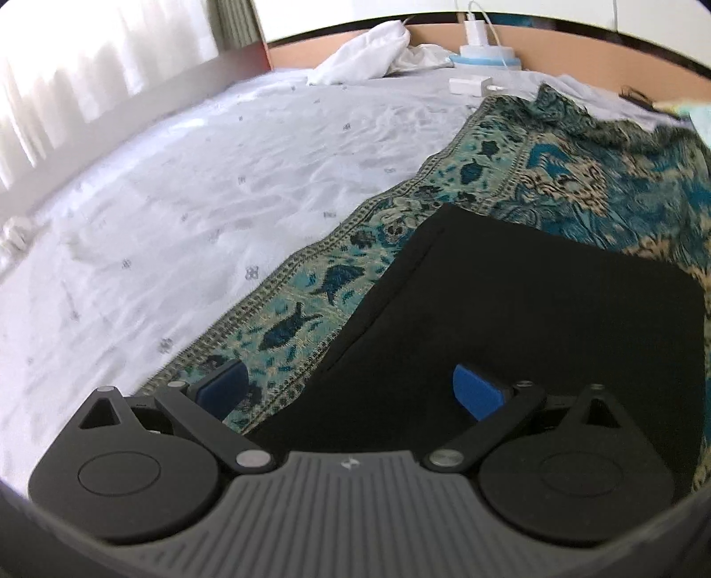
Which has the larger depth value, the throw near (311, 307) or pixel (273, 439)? throw near (311, 307)
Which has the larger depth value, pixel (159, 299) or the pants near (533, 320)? pixel (159, 299)
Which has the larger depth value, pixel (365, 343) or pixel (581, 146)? pixel (581, 146)
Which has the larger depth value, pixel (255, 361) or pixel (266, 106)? pixel (266, 106)
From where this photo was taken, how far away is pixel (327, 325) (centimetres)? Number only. 18.4
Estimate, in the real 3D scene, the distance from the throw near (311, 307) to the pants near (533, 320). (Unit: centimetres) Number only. 12.5
